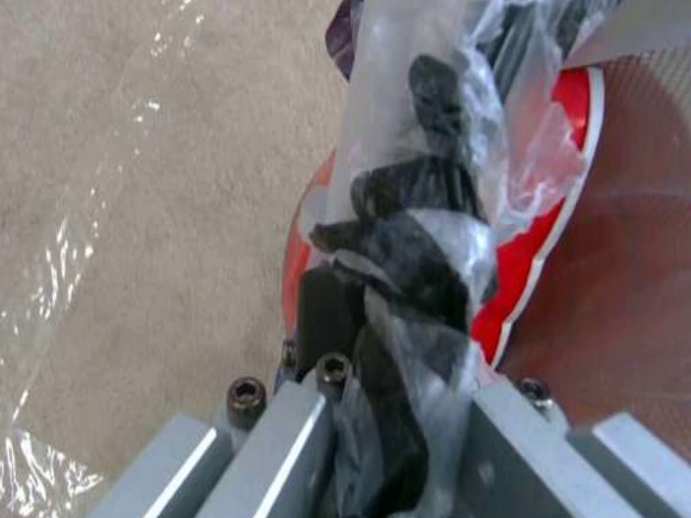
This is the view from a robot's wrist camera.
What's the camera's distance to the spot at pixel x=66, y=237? 0.38 metres
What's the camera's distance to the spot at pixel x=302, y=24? 0.52 metres
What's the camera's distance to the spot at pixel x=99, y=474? 0.37 metres
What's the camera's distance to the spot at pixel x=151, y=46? 0.44 metres
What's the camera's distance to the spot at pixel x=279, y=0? 0.51 metres
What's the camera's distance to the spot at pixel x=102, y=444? 0.37 metres
